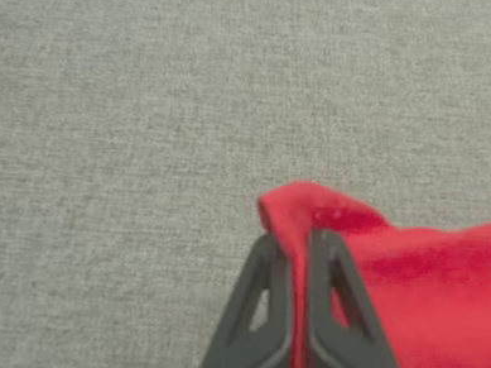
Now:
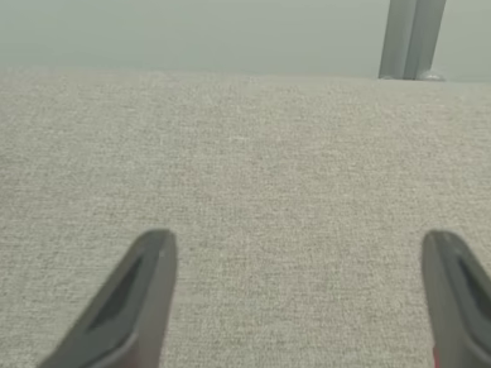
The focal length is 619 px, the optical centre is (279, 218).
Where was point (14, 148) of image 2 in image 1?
[20, 4]
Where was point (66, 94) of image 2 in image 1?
out of view
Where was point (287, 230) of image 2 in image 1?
[465, 176]
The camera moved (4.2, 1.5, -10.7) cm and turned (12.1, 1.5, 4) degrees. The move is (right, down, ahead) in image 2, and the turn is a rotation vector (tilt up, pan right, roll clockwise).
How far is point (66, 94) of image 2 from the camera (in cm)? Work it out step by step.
Same point in image 1: out of view, so can't triangulate
Depth by eye ≈ 36.7 cm
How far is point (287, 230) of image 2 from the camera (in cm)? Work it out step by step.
Same point in image 1: (465, 176)
Lens distortion: small
Without the rotation = (465, 176) rotated by (-12.1, -1.5, -4) degrees = (450, 295)
Parallax in x = 450 - 287 = 163 px
Pixels from centre = 450 - 279 = 171 px
Depth = (focal length * move right - pixels from centre * move ahead) / parallax = (619 * 4.2 - 171 * (-10.7)) / 163 = (2599.8 - (-1829.7)) / 163 = 4429.5 / 163 = 27.2 cm
